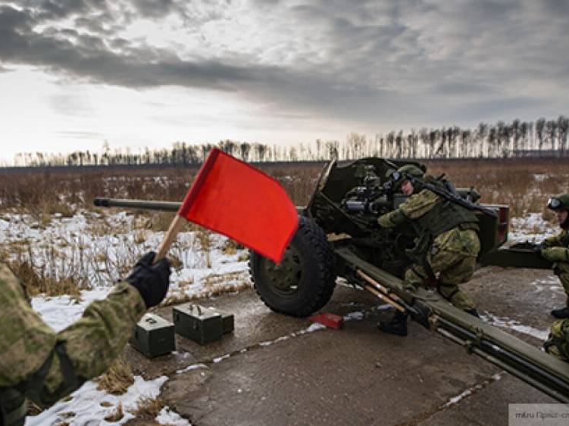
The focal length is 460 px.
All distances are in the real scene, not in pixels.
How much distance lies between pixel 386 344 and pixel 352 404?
111cm

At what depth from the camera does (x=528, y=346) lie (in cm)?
274

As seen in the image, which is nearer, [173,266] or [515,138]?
[173,266]

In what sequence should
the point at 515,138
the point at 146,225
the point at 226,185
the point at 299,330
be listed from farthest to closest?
the point at 515,138
the point at 146,225
the point at 299,330
the point at 226,185

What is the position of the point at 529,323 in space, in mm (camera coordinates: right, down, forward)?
(2532, 1144, 4707)

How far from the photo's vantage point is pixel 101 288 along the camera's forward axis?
236 inches

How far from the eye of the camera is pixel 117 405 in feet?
10.0

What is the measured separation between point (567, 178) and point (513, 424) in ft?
72.9

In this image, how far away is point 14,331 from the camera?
1.28 m

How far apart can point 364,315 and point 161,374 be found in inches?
88.3

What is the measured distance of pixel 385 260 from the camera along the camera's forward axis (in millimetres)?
5087

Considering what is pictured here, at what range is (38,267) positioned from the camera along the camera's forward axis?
6.39 meters

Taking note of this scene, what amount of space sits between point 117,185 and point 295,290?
54.2 feet

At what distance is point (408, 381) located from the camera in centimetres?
342

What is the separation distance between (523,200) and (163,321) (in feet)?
40.8

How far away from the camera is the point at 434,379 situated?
346cm

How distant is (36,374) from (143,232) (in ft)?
29.3

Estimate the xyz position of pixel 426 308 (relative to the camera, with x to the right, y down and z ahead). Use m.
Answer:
(1.08, 0.73, 3.48)

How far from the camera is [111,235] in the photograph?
986 cm

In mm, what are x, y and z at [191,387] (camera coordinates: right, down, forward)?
(-676, 1270, 3325)

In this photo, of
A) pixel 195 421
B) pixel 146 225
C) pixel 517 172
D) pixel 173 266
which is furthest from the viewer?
pixel 517 172

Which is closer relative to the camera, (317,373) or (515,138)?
(317,373)

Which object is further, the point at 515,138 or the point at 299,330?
the point at 515,138
